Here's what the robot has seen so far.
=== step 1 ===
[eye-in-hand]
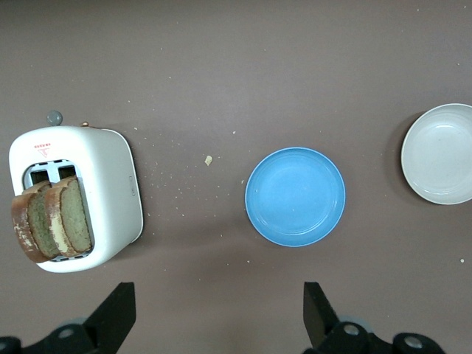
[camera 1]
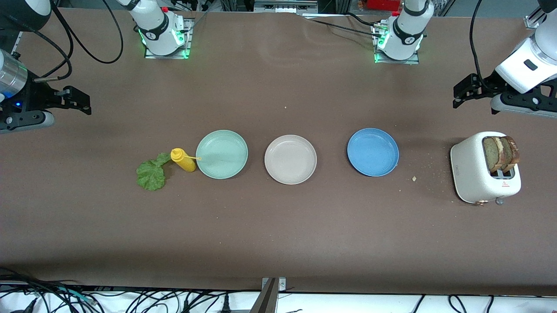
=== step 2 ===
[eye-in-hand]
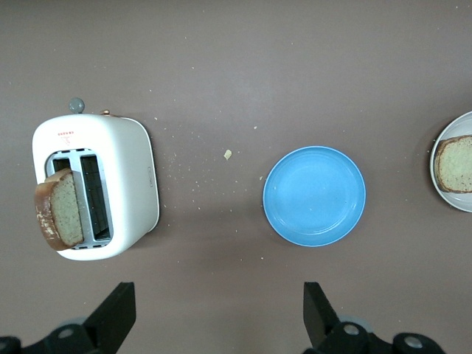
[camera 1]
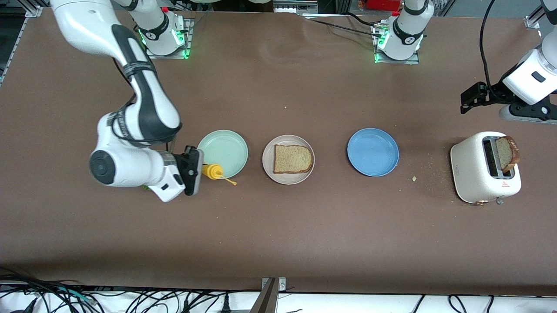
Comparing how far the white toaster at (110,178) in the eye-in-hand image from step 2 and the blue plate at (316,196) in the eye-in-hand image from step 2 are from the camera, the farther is the blue plate.
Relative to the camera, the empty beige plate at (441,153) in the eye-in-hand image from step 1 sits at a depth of 57.0 centimeters.
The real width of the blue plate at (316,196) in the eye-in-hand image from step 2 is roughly 20.0 centimeters.
